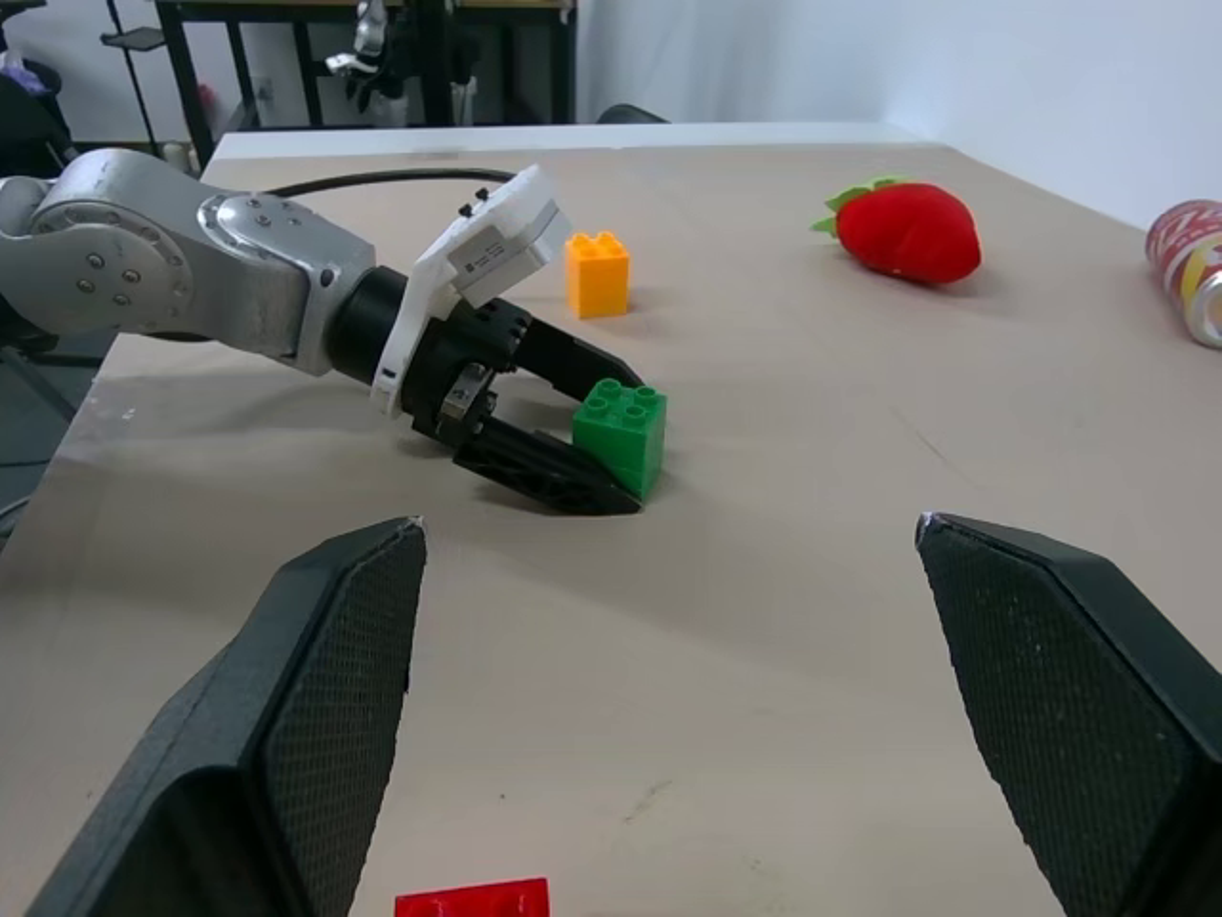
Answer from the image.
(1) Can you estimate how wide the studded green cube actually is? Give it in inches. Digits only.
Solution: 1.5
